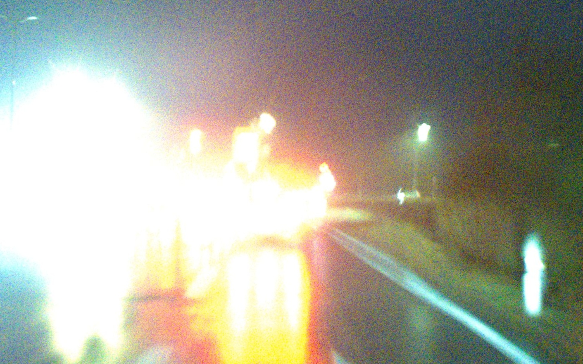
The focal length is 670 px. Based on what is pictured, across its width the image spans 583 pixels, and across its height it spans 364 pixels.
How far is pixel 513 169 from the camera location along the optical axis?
1650cm

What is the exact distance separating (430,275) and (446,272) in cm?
56

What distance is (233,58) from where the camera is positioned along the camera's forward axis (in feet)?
219

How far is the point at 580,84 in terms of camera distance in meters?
18.3

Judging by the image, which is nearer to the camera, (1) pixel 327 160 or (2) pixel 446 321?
(2) pixel 446 321

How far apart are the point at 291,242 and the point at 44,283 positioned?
295 inches

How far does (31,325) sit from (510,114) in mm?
13568

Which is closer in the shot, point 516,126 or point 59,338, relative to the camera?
point 59,338

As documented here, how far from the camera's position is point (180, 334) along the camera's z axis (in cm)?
668

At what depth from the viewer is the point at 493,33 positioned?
1932 centimetres

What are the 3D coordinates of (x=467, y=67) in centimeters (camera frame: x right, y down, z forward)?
(539, -334, 2028)

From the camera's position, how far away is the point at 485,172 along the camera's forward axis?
18.4 metres

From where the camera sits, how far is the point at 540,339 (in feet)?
22.3

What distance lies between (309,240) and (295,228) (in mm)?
482

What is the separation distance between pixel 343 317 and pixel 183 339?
196cm

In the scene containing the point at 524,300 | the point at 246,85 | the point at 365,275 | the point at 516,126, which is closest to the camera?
the point at 524,300

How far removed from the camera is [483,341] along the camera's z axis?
6642 millimetres

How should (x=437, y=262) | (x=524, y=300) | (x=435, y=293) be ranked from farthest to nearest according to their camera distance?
(x=437, y=262) → (x=435, y=293) → (x=524, y=300)

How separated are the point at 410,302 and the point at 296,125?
196 feet

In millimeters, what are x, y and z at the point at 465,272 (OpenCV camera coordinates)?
(3053, 1521, 11603)

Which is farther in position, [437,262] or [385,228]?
[385,228]

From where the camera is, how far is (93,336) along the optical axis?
6776mm

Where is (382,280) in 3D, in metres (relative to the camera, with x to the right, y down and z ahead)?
(1.46, 1.49, 10.56)
